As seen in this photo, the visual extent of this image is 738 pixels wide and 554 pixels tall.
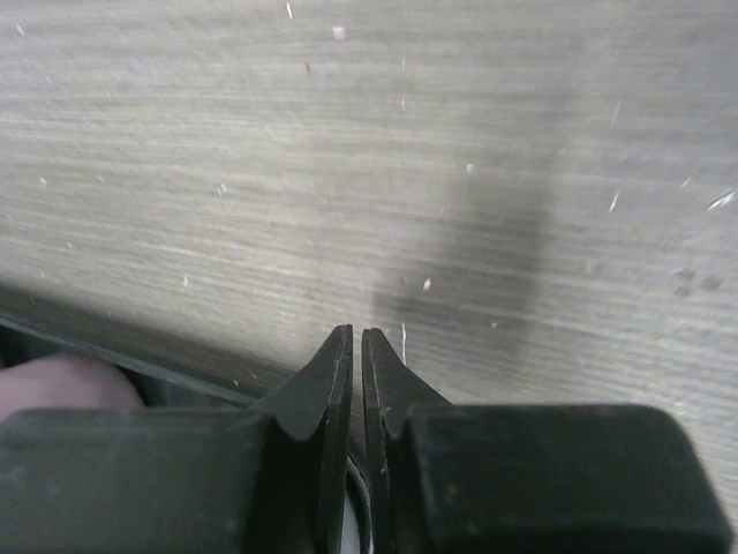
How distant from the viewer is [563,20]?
12.5cm

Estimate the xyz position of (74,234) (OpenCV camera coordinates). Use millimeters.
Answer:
(-148, -24, 230)

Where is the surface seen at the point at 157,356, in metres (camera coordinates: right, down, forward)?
(-0.101, 0.036, 0.222)

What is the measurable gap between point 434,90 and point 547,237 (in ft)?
0.19

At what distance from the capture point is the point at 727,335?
0.410ft

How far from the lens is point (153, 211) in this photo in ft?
0.67

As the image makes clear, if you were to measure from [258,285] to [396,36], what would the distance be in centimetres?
10.6

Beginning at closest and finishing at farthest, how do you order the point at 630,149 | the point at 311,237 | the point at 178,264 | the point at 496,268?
the point at 630,149
the point at 496,268
the point at 311,237
the point at 178,264

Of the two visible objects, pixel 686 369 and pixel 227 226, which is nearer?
pixel 686 369

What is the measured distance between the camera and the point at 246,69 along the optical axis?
0.17 m

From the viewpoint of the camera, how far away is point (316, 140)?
0.16 m

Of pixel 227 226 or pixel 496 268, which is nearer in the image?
pixel 496 268

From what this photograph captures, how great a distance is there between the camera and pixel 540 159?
0.14 m

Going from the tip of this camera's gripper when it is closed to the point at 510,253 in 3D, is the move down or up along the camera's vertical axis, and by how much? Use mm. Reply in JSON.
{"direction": "up", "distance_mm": 27}

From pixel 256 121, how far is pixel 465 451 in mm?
165

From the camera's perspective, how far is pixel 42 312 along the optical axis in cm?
25.6

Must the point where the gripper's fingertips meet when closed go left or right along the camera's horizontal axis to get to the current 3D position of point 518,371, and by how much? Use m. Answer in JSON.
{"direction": "right", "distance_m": 0.054}

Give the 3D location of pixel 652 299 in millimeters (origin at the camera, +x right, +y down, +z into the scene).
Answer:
(84, 5, 131)

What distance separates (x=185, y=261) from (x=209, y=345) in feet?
0.13

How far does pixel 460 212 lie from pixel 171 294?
0.458ft

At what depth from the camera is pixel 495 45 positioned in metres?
0.13

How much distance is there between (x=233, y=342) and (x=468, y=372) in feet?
0.34

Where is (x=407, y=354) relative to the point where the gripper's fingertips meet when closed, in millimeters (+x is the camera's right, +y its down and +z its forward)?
(19, 9, 18)

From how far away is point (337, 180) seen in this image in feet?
0.54

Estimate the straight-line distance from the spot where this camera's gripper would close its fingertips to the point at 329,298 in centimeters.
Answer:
3.1

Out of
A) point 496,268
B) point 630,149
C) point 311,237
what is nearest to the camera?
point 630,149

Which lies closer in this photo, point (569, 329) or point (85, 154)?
point (569, 329)
